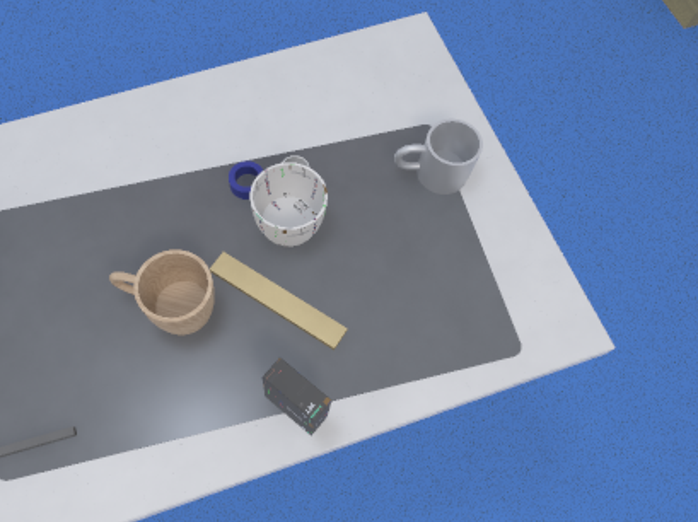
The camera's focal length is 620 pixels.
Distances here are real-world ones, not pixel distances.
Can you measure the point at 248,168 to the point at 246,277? 15.5 cm
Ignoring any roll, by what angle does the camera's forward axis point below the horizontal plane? 64°
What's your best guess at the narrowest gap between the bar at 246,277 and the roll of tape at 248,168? 8.4 cm
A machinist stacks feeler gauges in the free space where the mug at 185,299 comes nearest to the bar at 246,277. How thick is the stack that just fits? 1.9 cm
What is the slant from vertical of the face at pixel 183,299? 90°
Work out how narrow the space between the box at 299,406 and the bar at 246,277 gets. 6.4 cm
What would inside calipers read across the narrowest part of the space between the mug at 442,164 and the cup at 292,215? 10.9 cm
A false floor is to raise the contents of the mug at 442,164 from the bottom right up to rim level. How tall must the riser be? 6.2 cm
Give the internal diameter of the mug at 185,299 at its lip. 7.8 cm
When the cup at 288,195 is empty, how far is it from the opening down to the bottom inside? 6.1 cm
